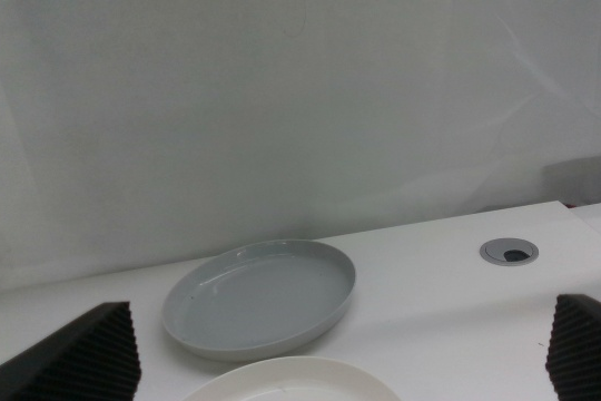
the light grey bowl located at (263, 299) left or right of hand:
left
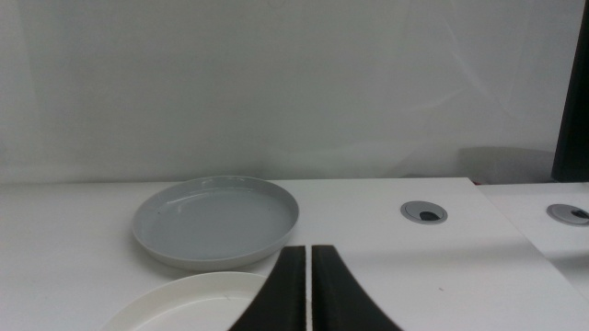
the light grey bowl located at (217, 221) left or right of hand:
left
